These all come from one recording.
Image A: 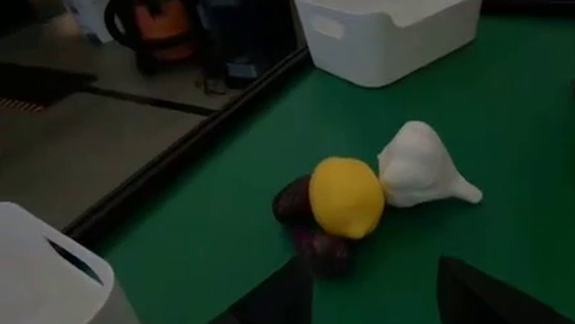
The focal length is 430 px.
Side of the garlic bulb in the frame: right.
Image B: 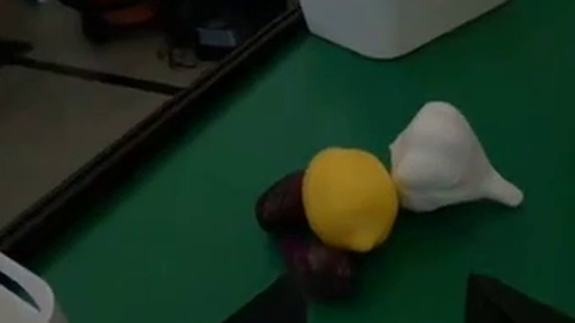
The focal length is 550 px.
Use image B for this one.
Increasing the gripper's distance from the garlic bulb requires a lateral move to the left.
